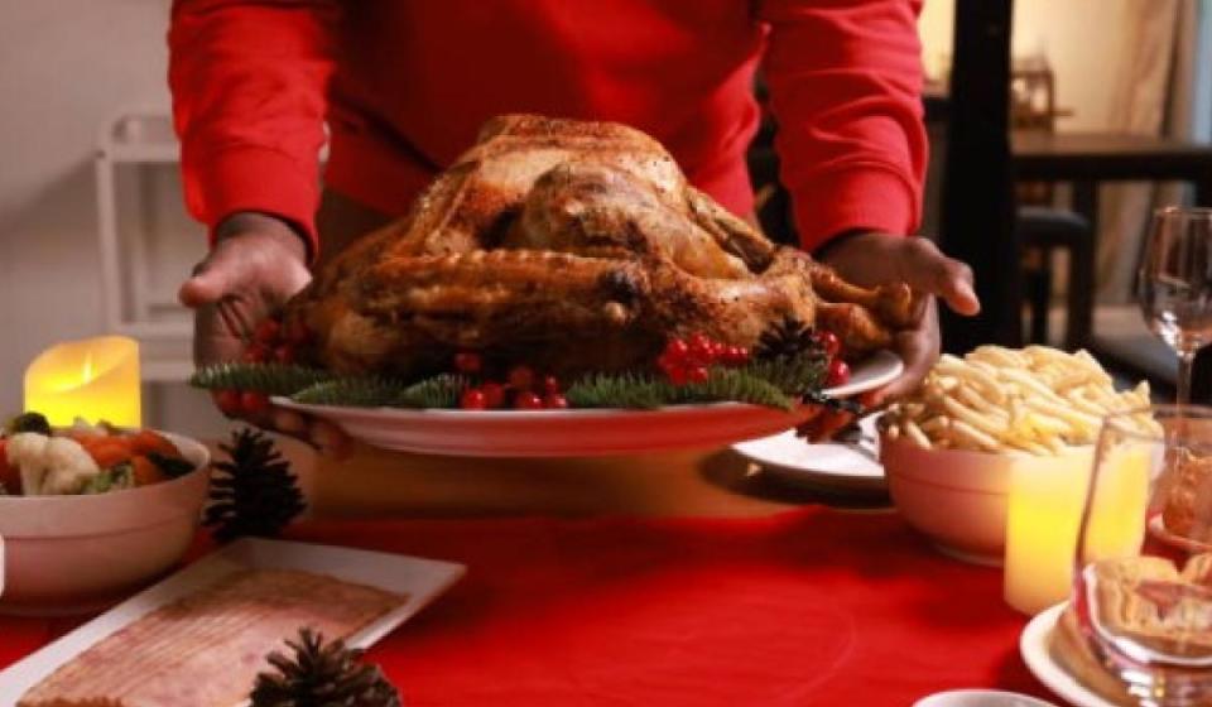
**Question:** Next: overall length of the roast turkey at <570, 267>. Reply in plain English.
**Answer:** 0.36 m.

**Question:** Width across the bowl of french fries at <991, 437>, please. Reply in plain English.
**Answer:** 0.15 m wide.

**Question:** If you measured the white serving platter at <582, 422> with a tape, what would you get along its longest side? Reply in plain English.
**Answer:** Looks like 0.35 m.

